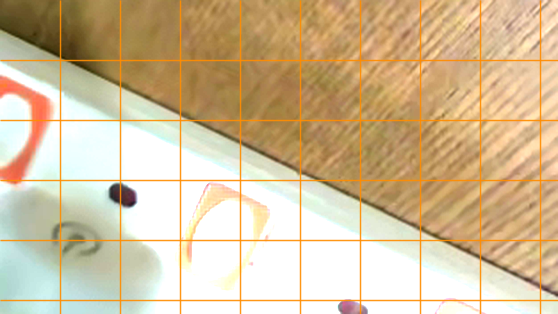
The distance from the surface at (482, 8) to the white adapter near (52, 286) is 10 cm.
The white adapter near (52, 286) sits 10 cm from the camera.
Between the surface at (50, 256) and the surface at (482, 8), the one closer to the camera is the surface at (50, 256).
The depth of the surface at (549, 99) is 13 cm.
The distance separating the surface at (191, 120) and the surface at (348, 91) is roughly 4 cm.
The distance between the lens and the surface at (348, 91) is 13 cm.
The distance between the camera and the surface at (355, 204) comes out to 14 cm.
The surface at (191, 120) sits 14 cm from the camera.
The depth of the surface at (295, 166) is 14 cm.
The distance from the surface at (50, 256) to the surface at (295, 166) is 6 cm.
